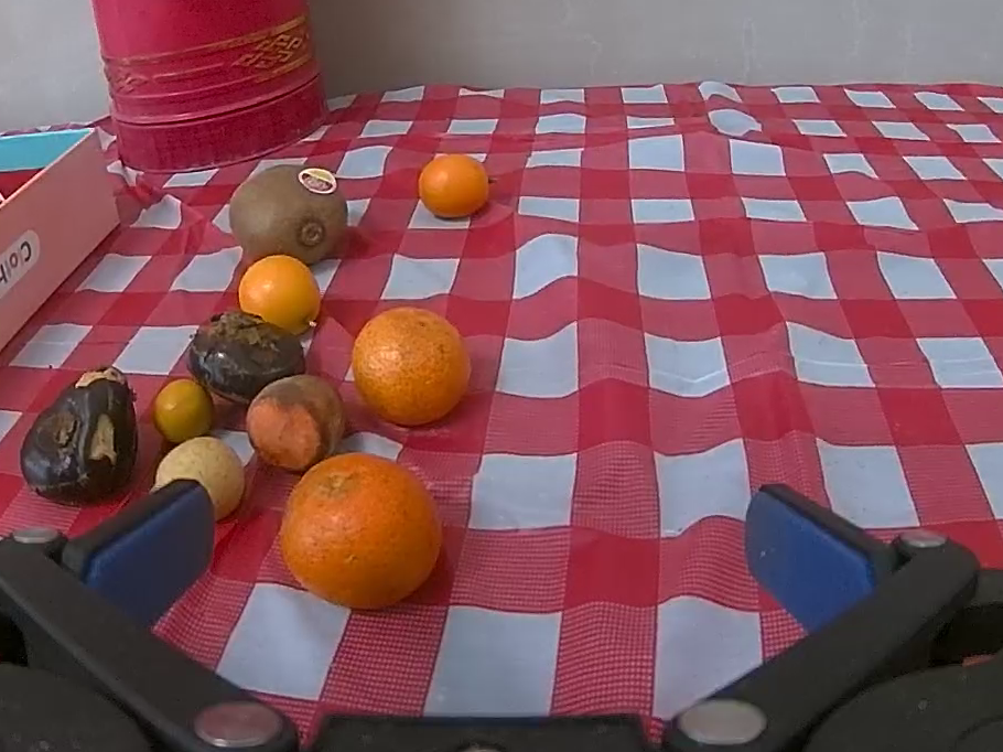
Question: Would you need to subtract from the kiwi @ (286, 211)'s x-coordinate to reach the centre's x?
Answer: no

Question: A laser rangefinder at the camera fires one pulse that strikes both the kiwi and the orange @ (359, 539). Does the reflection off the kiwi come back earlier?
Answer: no

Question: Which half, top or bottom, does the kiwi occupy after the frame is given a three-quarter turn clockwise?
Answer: bottom

